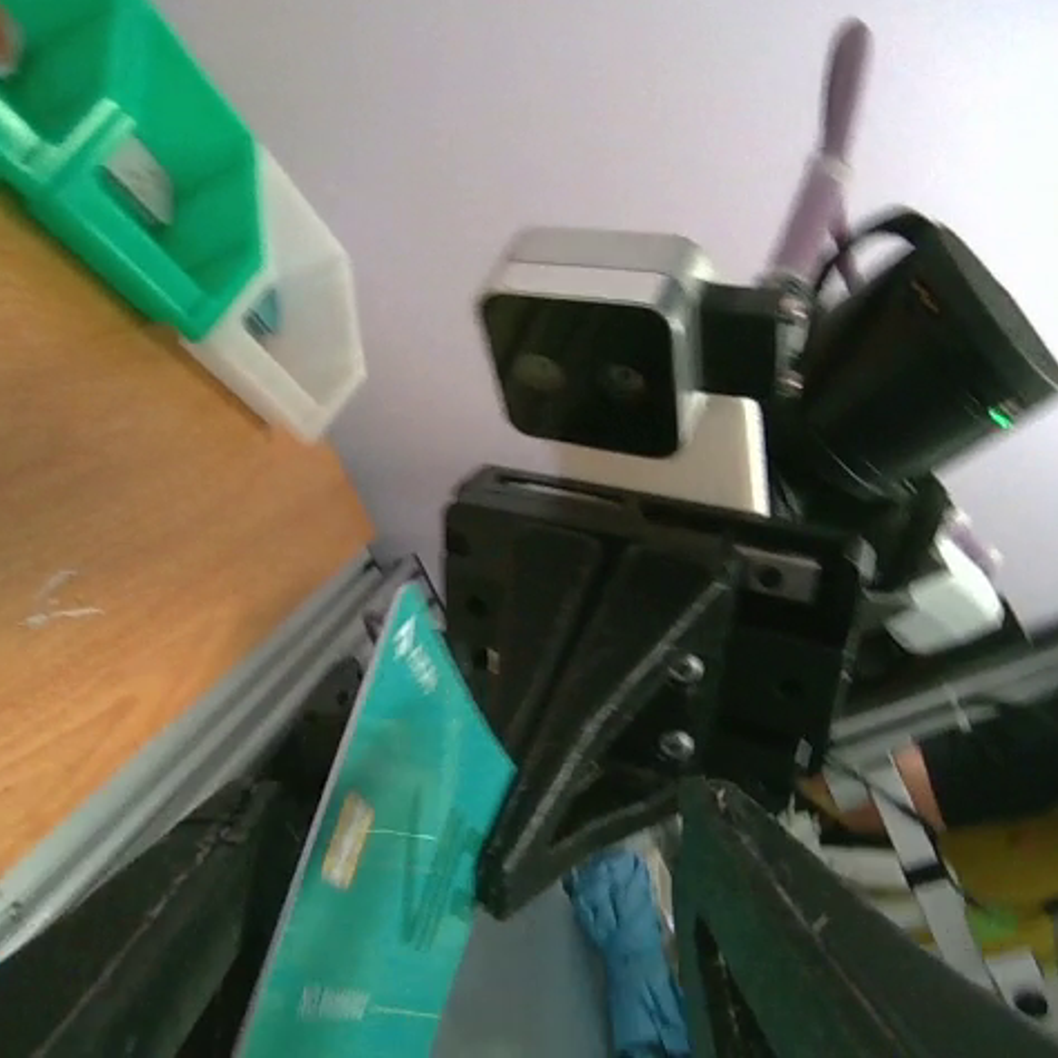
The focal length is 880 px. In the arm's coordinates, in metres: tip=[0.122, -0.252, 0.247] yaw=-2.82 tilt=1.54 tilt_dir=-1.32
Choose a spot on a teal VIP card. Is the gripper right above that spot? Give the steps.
Teal VIP card: pixel (376, 925)
Spot straight below the gripper: (358, 868)
Error right in the image ≈ 0.012 m
Error up in the image ≈ 0.000 m
Image right, in the arm's axes = (cos(yaw), sin(yaw)) = (cos(-2.82), sin(-2.82)) = (-0.949, -0.316)
Image up, in the arm's axes = (-sin(yaw), cos(yaw)) = (0.316, -0.949)
Move = error right × image right + error up × image up = 0.012 × (-0.949, -0.316) + 0.000 × (0.316, -0.949) = (-0.011, -0.004) m
New position = tip + move = (0.122, -0.252) + (-0.011, -0.004) = (0.111, -0.256) m
Distance to move = √((-0.011)² + (-0.004)²) = 0.012 m
Lined up (within 0.02 m)? 0.012 < 0.02, so yes
